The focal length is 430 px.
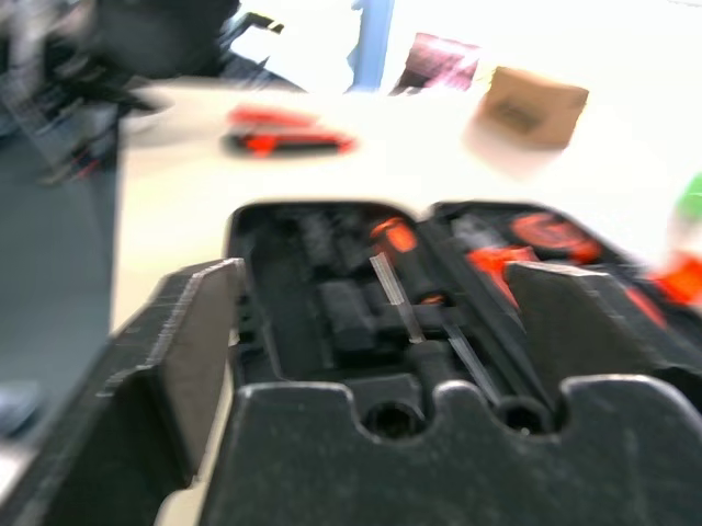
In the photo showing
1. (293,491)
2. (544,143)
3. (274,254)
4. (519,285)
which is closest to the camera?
(293,491)

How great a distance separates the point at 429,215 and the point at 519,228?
0.07 metres

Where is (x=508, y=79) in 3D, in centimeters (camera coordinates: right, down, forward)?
(24.9, -27.3, 65.5)

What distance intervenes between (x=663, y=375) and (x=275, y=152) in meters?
0.44

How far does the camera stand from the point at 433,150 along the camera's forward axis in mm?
550

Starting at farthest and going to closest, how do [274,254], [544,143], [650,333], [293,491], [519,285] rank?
[544,143]
[274,254]
[519,285]
[650,333]
[293,491]

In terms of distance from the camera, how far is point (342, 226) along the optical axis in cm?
31.7

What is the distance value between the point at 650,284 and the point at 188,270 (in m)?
0.34

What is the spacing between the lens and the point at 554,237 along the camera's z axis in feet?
1.16

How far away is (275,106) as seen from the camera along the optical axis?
23.69 inches

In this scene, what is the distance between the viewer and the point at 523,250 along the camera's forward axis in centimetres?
32.9

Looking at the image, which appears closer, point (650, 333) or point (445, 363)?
point (650, 333)

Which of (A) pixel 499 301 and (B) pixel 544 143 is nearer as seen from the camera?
(A) pixel 499 301

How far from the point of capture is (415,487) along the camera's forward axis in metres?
0.04

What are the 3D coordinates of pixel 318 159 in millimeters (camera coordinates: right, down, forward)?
(-27, -107, 463)

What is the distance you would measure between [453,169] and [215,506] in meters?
0.50

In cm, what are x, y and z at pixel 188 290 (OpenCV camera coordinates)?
(-2.6, 0.5, 7.2)

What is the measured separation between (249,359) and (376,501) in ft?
0.56

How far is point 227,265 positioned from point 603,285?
7.1 cm

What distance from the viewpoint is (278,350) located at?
0.736ft

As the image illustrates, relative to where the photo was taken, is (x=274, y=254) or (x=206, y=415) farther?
(x=274, y=254)

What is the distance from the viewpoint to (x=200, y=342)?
73 mm

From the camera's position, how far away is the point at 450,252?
0.30 meters
